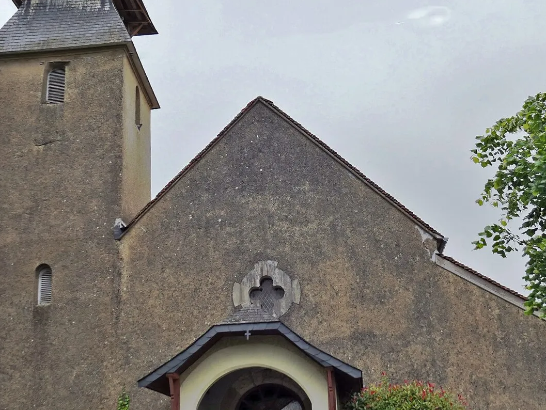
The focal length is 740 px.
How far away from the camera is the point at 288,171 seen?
59.1 feet

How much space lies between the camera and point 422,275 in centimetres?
1629

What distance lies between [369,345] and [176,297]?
4.57 metres

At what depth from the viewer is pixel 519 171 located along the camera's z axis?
1132cm

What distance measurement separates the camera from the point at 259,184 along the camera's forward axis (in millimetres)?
17994

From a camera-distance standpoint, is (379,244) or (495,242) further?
(379,244)

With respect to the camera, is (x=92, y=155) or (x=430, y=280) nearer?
(x=430, y=280)

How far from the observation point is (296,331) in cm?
1646

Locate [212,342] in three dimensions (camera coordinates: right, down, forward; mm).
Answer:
(-1150, 2613, 14044)

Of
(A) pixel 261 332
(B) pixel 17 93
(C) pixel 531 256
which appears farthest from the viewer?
(B) pixel 17 93

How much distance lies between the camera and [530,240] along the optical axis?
11516 millimetres

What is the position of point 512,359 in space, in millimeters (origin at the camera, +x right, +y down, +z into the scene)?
(5061, 3257, 15371)

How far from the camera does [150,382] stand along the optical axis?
14178mm

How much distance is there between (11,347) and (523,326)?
38.1 ft

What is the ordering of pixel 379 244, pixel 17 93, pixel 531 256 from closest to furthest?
1. pixel 531 256
2. pixel 379 244
3. pixel 17 93

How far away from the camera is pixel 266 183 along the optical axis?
708 inches

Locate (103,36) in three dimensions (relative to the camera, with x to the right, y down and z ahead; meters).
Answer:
(-4.64, -4.60, 20.85)

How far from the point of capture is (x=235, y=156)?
18.5 meters

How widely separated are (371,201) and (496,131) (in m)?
5.35

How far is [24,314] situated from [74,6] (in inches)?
377

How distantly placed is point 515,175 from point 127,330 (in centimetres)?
965

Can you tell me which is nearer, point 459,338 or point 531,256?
point 531,256

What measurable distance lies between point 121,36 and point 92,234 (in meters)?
5.74
